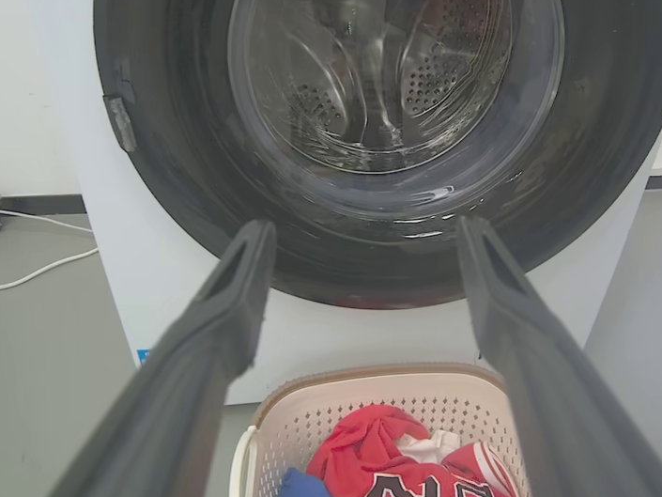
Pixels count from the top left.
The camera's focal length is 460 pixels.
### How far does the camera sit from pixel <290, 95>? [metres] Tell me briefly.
The depth of pixel <290, 95> is 0.456m.

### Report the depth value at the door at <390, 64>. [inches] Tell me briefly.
The z-distance from the camera to the door at <390, 64> is 17.5in.

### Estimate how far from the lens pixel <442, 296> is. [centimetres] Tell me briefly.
Pixel <442, 296> lies at roughly 49.5cm from the camera.

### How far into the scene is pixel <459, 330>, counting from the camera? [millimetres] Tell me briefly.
In this image, the depth of pixel <459, 330> is roughly 605mm.

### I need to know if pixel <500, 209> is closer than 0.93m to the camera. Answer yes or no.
yes

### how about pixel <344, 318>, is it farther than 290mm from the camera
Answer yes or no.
yes

